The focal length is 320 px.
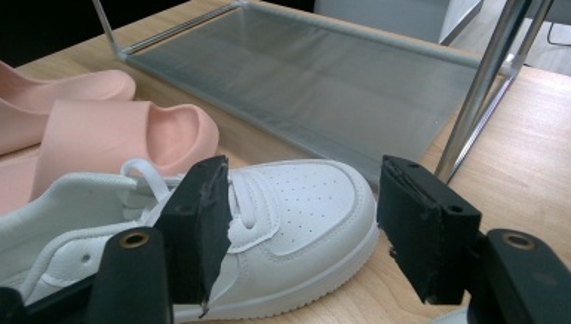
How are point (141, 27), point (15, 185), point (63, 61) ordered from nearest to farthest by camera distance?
1. point (15, 185)
2. point (63, 61)
3. point (141, 27)

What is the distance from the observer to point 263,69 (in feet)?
1.43

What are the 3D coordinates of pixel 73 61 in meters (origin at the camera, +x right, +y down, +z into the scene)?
(-0.331, -0.156, 0.490)

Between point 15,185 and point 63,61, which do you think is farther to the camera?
point 63,61

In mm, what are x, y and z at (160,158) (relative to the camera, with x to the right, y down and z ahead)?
(-115, -3, 294)

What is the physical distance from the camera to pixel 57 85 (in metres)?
0.39

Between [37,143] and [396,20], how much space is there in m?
1.76

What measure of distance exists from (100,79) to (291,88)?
0.23 meters

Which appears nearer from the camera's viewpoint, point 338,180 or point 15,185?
point 338,180

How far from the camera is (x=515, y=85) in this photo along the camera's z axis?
1.249 ft

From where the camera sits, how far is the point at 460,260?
72mm

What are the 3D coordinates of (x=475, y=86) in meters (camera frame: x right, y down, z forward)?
(0.105, -0.042, 0.181)

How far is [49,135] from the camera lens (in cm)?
23.1

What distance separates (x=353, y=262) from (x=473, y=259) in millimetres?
147

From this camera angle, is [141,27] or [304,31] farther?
[141,27]

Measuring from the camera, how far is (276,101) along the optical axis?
38.0cm

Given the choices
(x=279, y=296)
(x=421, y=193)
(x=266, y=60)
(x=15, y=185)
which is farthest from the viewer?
(x=266, y=60)

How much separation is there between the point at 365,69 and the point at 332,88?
6.2cm

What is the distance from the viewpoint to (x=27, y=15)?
0.69 meters

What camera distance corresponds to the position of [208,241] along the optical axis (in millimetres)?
78

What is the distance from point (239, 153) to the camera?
323 millimetres

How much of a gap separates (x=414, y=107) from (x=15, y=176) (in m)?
0.39

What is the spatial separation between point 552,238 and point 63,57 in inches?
25.69
